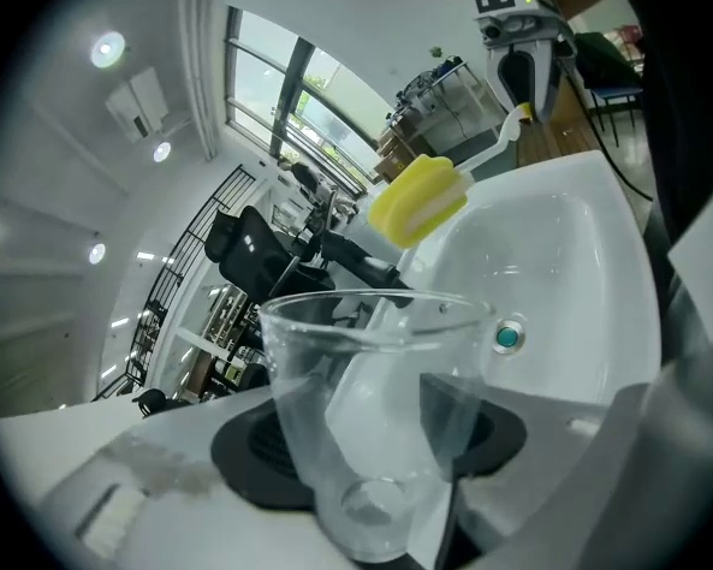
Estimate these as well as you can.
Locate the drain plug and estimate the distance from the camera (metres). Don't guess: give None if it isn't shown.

506,334, 0.24m

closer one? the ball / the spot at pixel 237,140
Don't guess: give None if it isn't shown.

None

